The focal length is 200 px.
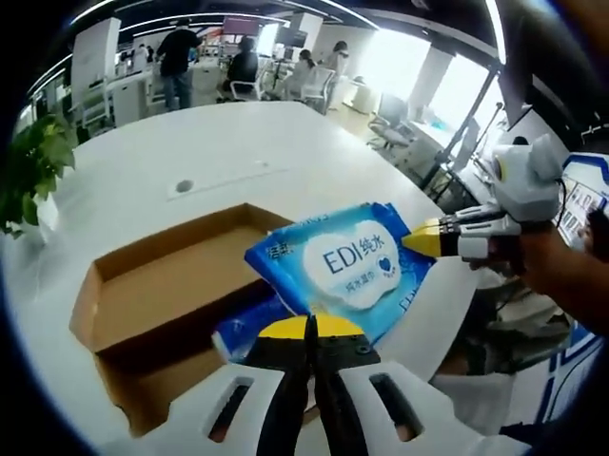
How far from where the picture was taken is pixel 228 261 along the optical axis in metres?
0.260

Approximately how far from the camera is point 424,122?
9.530ft

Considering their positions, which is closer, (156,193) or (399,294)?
(399,294)

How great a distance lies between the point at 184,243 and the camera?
0.272 metres

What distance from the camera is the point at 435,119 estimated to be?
3004 millimetres

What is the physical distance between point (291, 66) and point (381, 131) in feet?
7.001

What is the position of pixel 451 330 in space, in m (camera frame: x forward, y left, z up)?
(0.308, -0.297, -0.221)

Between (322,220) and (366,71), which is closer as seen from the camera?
(322,220)

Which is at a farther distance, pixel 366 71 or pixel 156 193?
pixel 366 71

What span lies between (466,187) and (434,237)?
0.667 metres

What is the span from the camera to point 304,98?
248.9 centimetres

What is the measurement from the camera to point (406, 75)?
10.904ft

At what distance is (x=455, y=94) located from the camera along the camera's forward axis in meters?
2.787

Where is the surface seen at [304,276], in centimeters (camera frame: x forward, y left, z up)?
(13.3, 0.5, -3.4)

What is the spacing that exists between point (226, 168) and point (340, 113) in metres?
3.985

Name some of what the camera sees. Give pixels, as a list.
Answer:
- open brown cardboard shoe box (143, 304)

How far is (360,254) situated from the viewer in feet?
0.556

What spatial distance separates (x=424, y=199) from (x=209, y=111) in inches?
36.03
